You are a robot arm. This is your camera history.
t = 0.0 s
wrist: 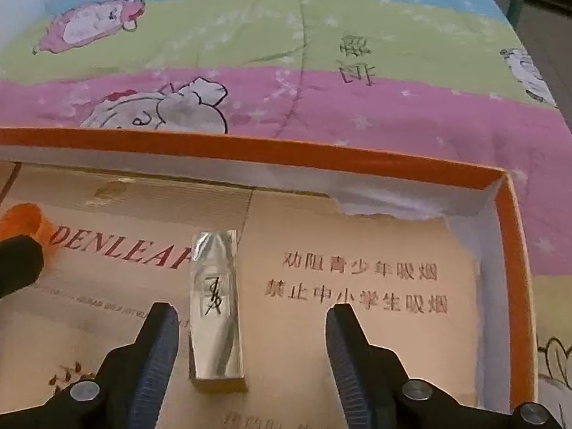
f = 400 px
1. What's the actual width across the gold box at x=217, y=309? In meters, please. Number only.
0.017
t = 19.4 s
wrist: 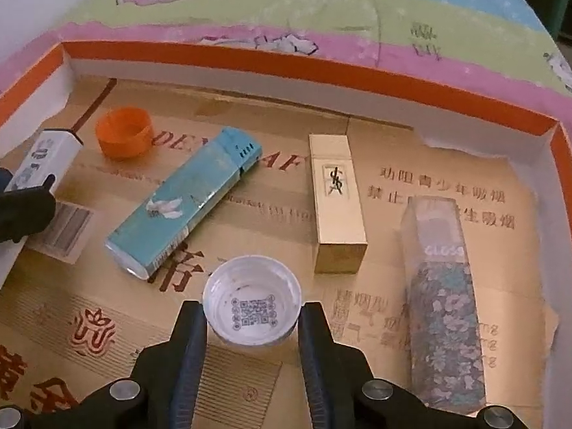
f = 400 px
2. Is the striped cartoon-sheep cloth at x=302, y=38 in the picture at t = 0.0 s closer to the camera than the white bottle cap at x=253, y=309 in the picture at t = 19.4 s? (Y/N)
N
